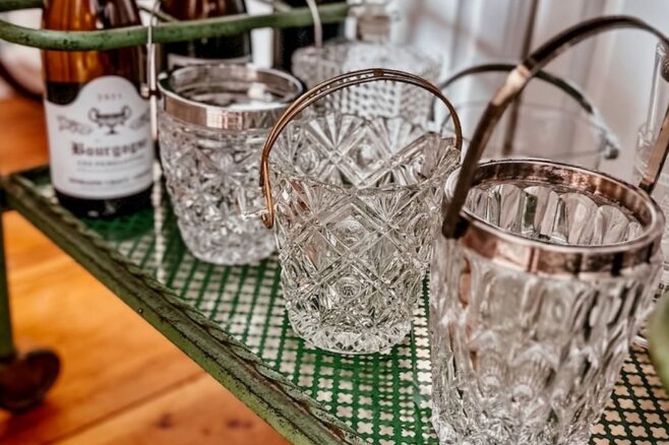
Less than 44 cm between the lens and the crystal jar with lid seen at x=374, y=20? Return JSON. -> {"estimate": false}
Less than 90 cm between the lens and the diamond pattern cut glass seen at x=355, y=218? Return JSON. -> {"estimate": true}
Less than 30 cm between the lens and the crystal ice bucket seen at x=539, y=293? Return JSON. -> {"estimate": false}
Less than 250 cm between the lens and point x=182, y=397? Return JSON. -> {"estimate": true}
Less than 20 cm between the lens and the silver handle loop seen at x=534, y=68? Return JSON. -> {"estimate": false}
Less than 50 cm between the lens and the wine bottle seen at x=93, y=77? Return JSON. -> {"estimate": false}
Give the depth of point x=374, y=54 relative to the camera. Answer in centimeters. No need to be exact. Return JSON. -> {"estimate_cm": 98}
